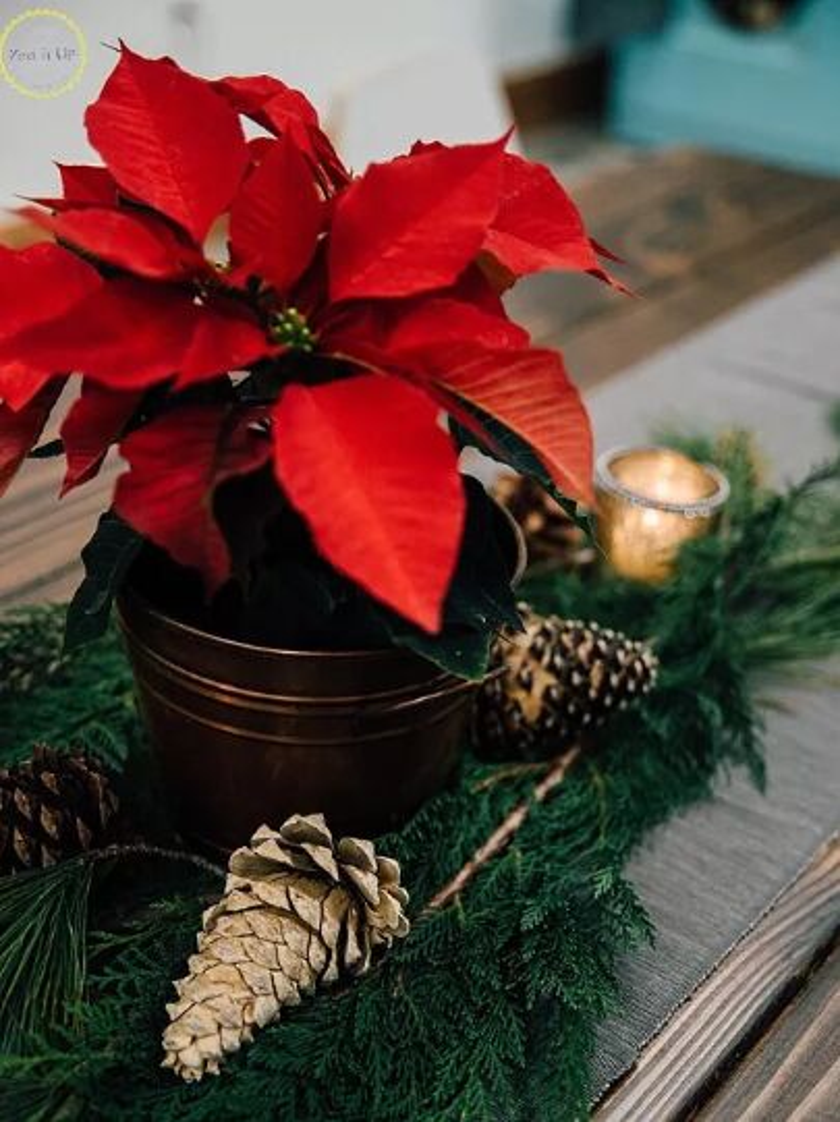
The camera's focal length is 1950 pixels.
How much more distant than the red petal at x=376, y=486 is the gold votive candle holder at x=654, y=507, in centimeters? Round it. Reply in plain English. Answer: It's 41cm farther away.
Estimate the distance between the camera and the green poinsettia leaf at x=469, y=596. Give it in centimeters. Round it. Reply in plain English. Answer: 80cm from the camera.
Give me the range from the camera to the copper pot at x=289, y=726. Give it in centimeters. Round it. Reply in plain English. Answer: Somewhere near 81cm.
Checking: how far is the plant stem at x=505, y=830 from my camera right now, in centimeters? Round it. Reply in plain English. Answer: It's roughly 93cm from the lens.
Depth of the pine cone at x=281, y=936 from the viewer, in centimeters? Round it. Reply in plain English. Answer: The depth is 79cm.
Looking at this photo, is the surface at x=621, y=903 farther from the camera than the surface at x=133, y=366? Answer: yes
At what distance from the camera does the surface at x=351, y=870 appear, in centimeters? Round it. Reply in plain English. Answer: The depth is 81cm.
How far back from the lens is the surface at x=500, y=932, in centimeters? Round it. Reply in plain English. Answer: That's 85cm.
